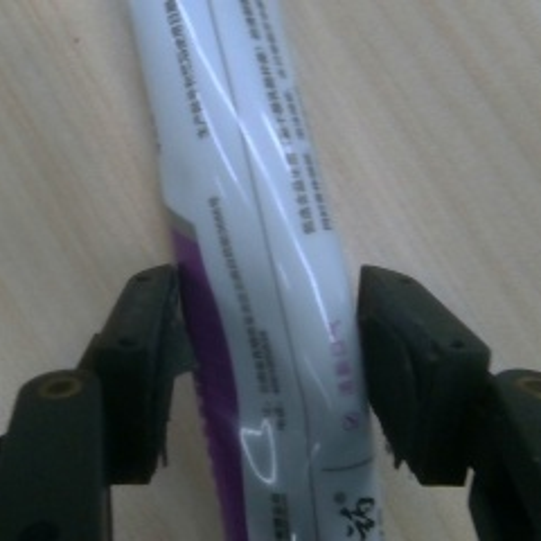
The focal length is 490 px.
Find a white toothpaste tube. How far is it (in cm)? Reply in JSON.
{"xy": [267, 296], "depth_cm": 9.4}
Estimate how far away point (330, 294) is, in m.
0.09
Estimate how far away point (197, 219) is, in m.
0.10
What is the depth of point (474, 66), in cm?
12.4
